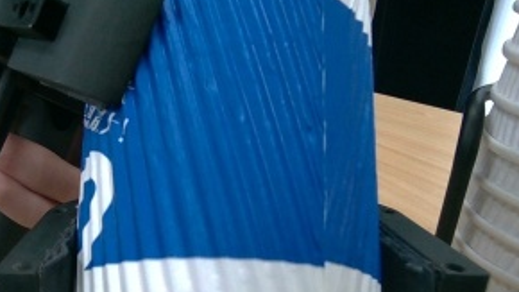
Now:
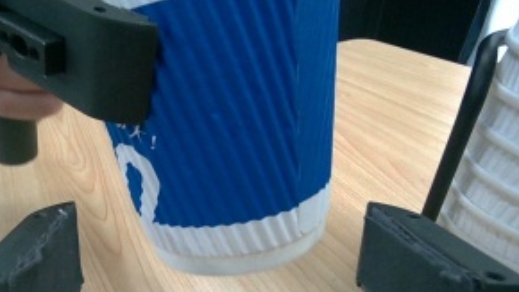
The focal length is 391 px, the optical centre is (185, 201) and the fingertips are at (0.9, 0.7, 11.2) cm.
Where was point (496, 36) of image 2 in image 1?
[483, 91]
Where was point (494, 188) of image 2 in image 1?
[498, 240]
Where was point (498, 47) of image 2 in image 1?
[485, 101]
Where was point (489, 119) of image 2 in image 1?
[484, 170]
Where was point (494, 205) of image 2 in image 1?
[501, 256]
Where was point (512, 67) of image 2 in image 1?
[500, 120]
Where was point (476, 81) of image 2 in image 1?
[467, 136]
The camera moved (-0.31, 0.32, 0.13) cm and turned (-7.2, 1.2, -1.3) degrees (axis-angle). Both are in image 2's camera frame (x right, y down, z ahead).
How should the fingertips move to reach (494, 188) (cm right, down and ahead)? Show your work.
Same point in image 1: (498, 240)
Lens distortion: small
Corrected for the turn = (498, 240) rotated by (7.2, -1.2, 1.3) degrees = (483, 197)
Disparity in x = 483 - 494 = -11 px
Pixels from centre = 483 - 185 = 298 px
Depth = (focal length × move right - pixels from centre × move ahead) / disparity = (391 × (-0.31) - 298 × 0.13) / (-11) = (-121.21 - 38.74) / (-11) = -159.95 / (-11) = 14.5 cm
Right of the camera = (x - centre x) × depth / focal length = (494 - 185) × 14.5 / 391 = 11.5 cm
Down from the camera = (y - centre y) × depth / focal length = (188 - 201) × 14.5 / 391 = -0.5 cm
Offset = (right, down, depth) - fingertips = (11.5, -0.5, 14.5) - (0.9, 0.7, 11.2) = (10.6, -1.2, 3.3) cm
Would closing now pinch that exact spot? no
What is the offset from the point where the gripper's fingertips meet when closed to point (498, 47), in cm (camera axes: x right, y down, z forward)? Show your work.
Same point in image 1: (485, 101)
Lens distortion: small, but there's too little parallax to triangulate reliably
Estimated depth ≈ 14.0 cm
Right of the camera ≈ 11.4 cm
Down from the camera ≈ -5.6 cm
Offset = (right, down, depth) - fingertips = (11.4, -5.6, 14.0) - (0.9, 0.7, 11.2) = (10.5, -6.3, 2.8) cm
Would closing now pinch that exact spot? no
